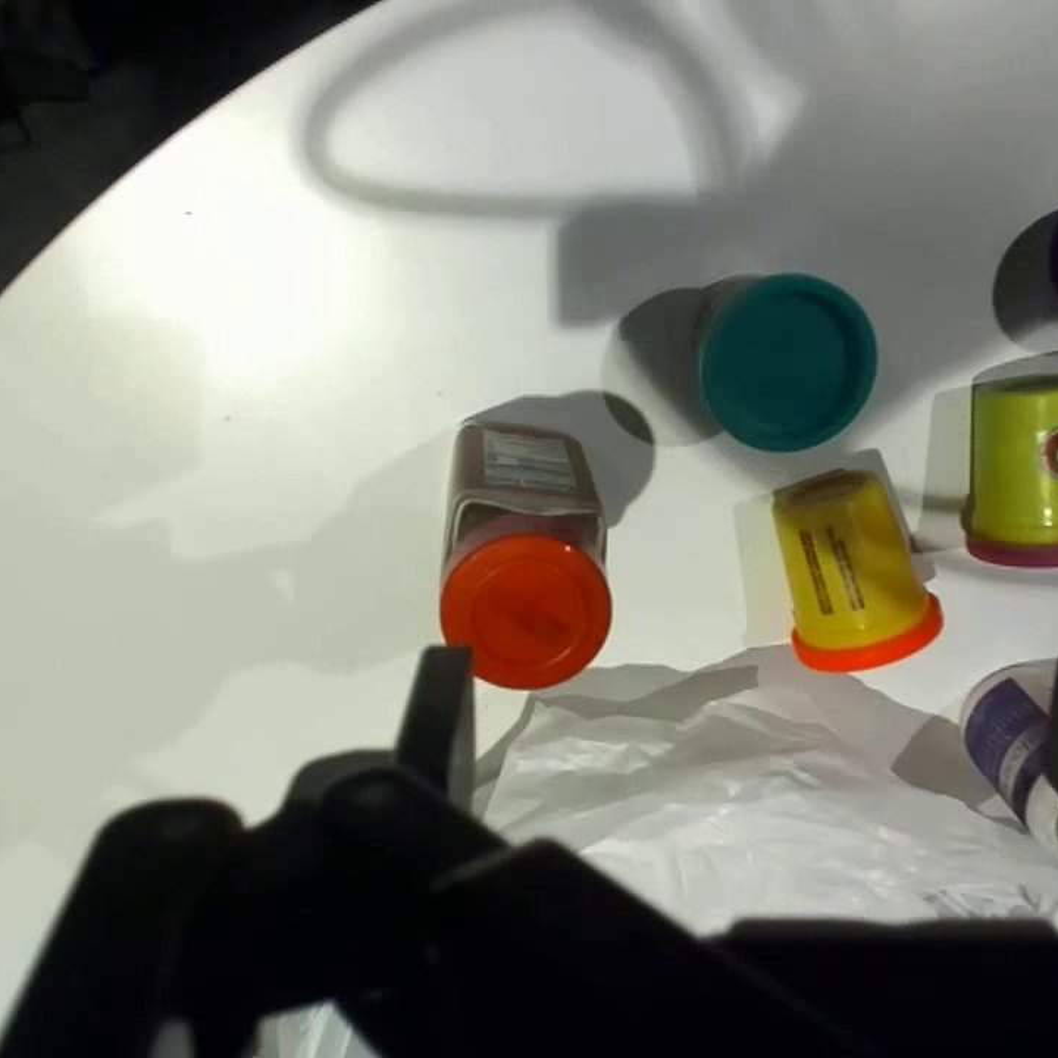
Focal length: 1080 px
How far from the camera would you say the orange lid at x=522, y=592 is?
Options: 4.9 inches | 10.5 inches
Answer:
10.5 inches
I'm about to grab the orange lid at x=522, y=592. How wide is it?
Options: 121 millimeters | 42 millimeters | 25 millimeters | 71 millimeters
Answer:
42 millimeters
